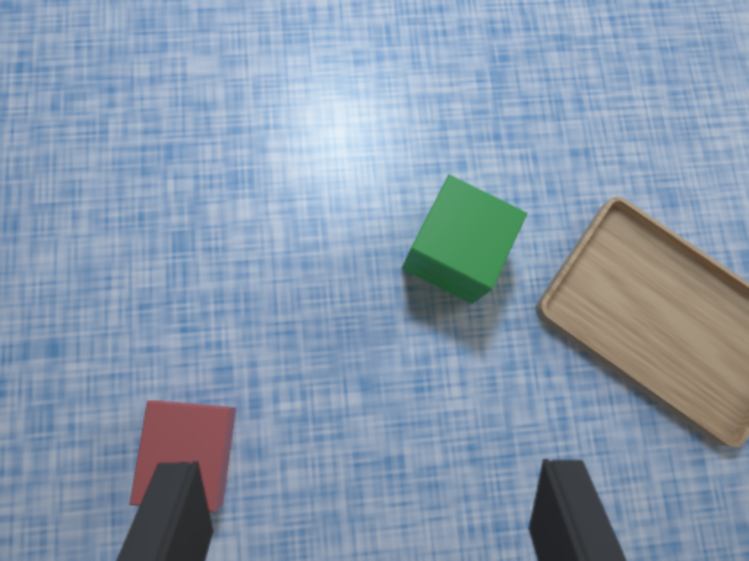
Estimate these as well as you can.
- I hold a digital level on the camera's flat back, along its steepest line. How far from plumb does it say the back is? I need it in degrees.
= 78
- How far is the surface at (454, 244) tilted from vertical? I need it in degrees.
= 90
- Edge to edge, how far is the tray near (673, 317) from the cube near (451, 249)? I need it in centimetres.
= 3.3
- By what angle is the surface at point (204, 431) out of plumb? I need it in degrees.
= 90
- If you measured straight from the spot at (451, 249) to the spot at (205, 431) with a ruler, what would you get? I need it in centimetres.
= 15.1
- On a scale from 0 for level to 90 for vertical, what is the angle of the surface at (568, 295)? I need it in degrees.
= 0
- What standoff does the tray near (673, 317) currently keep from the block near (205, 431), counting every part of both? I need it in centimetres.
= 17.4
